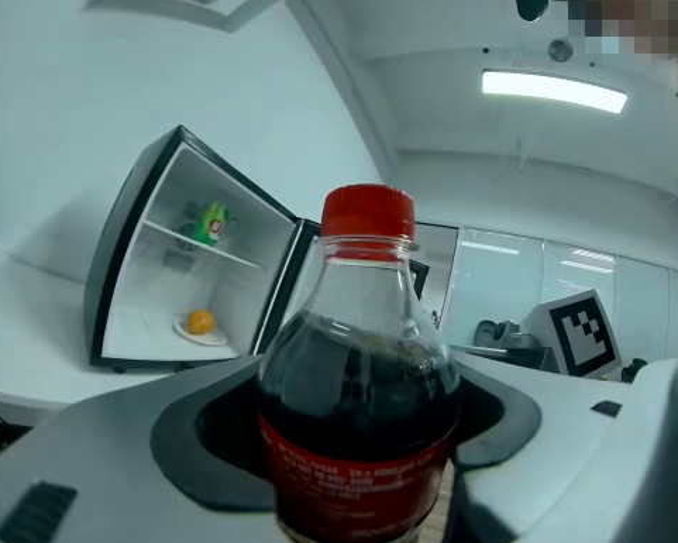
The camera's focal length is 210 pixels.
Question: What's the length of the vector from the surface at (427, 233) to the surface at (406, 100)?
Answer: approximately 1.67m

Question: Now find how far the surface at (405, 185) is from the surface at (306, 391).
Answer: approximately 3.08m

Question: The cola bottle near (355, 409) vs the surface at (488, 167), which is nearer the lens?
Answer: the cola bottle near (355, 409)

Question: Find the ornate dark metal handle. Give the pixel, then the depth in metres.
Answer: not in frame

